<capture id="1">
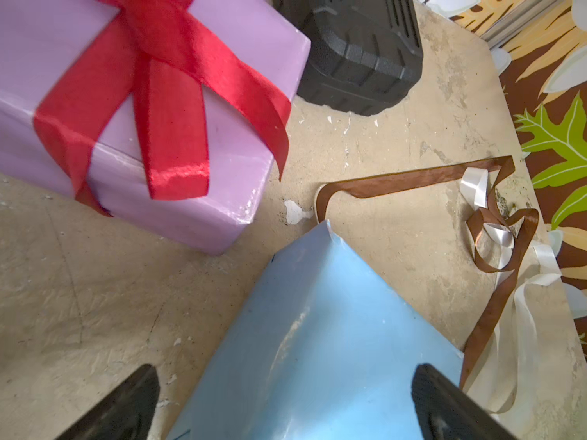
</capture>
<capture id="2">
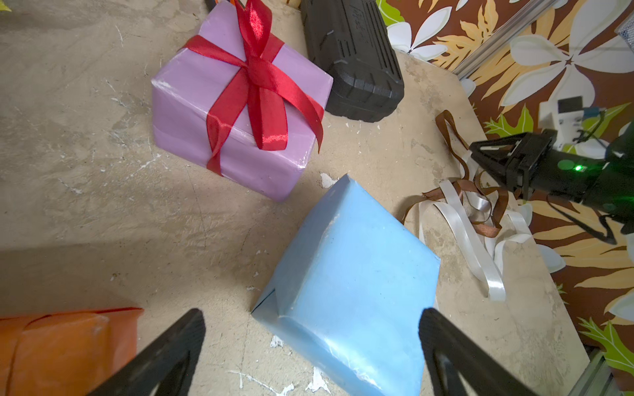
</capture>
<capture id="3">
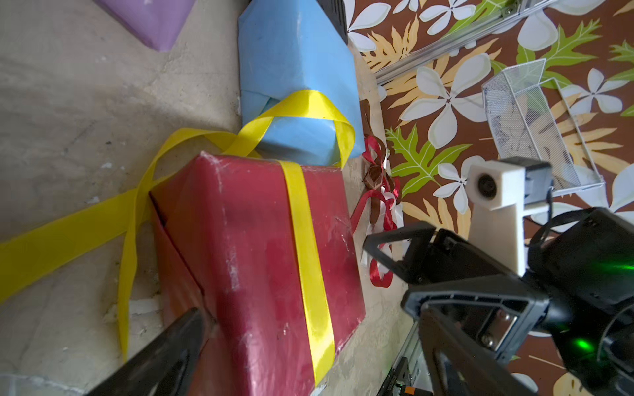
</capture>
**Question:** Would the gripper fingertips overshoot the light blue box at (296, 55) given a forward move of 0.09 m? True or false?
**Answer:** false

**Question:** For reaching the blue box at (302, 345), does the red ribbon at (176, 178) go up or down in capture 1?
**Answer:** down

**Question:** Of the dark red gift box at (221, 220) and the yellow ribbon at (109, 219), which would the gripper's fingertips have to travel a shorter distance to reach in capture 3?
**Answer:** the dark red gift box

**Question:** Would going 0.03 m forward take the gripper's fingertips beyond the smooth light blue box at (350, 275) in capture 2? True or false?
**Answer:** false

